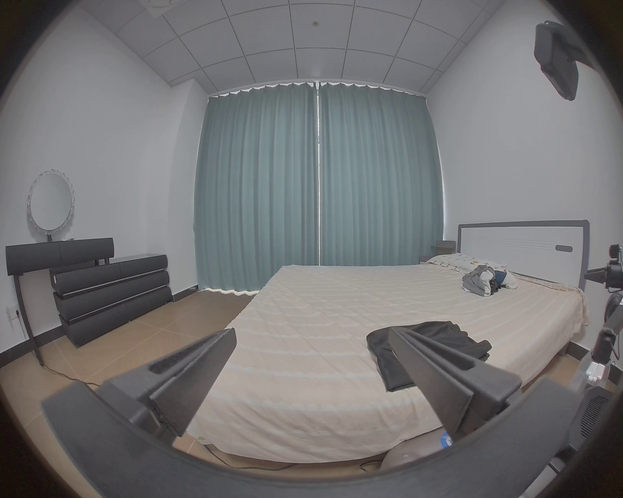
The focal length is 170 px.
<question>Please report the distance between the lens and point x=294, y=101. Use feet.</question>
<answer>Roughly 5.9 ft.</answer>
<question>How far off is point x=351, y=243 from whoever took this picture in feet?</question>
<answer>Roughly 6.4 ft.</answer>
<question>Is point x=333, y=184 further away from the camera than point x=440, y=309? Write 1 for yes and 0 for no.</question>
<answer>1</answer>
<question>Quick one: depth of point x=295, y=404 in feet?</question>
<answer>Roughly 0.8 ft.</answer>
<question>How much distance lies between point x=295, y=404 and point x=323, y=248, point to point in feet?</question>
<answer>Roughly 5.7 ft.</answer>
<question>Report the depth value at point x=255, y=203. Use feet.</question>
<answer>Roughly 6.3 ft.</answer>
<question>Estimate how far from the lens point x=323, y=248 is. Use feet.</question>
<answer>Roughly 6.4 ft.</answer>
